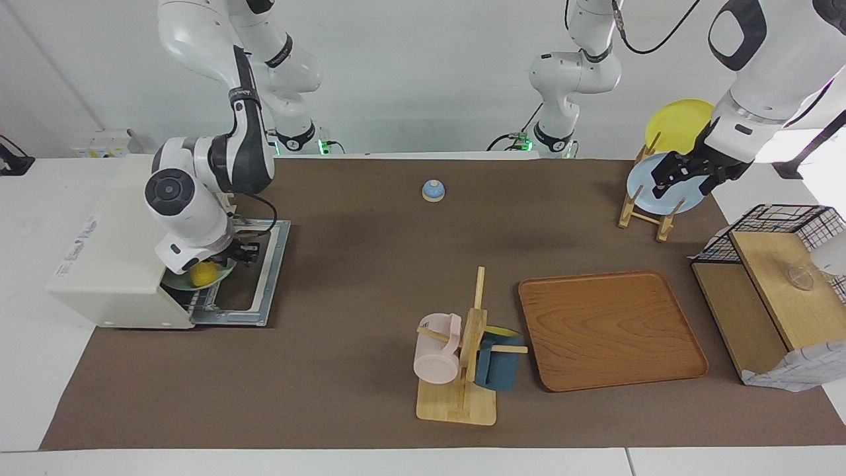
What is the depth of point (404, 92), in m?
1.769
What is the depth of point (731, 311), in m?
0.947
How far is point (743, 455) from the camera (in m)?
0.790
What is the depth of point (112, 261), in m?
0.774
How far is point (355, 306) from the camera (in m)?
0.958
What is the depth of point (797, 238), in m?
0.902
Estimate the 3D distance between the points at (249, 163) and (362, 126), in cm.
130.6
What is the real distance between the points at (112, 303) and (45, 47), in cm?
140.1
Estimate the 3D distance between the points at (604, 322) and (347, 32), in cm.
134.5
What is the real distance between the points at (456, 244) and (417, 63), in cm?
94.5
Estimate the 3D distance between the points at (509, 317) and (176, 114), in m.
1.720
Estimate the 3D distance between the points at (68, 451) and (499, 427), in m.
0.824
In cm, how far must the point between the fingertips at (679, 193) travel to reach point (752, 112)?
22.4
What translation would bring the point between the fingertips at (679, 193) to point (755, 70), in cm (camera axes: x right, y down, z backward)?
-3.8, -13.7, 22.0
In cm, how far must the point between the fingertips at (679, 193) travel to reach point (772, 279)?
30.6
